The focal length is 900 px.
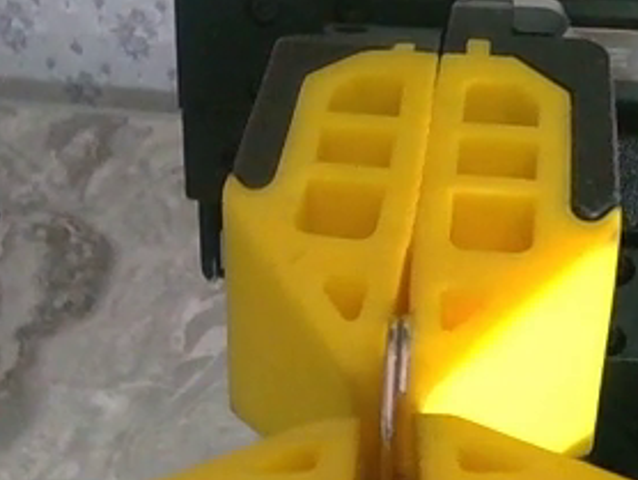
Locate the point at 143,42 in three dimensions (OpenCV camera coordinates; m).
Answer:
(-0.155, -0.175, 0.792)

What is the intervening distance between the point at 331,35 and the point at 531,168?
45 millimetres

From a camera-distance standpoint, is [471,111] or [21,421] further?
[21,421]

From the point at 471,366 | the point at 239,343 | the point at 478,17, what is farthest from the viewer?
the point at 478,17

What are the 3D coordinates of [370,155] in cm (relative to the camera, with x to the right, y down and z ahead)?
(0.7, -1.2, 12.2)

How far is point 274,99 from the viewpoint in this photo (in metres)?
0.129

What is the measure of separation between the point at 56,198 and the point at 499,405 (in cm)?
59.2

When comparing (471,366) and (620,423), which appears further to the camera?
(620,423)

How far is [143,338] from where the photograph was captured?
548 millimetres

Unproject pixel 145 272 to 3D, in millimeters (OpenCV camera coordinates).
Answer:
(-111, 19, 593)

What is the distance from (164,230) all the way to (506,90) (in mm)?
513

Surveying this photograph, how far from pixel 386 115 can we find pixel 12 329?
1.551 feet

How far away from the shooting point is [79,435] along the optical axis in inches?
19.54

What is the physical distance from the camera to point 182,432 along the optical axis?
1.624ft

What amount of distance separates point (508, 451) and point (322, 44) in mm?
76

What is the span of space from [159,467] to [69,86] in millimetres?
467

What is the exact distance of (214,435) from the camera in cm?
49.3

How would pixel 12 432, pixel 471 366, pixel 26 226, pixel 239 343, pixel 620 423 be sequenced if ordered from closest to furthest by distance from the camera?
pixel 471 366
pixel 239 343
pixel 620 423
pixel 12 432
pixel 26 226

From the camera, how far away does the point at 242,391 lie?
0.123 metres

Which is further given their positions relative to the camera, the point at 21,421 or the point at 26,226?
the point at 26,226

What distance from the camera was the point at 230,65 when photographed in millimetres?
163

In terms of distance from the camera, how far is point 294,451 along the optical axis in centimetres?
8.5

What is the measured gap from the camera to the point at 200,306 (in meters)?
0.567
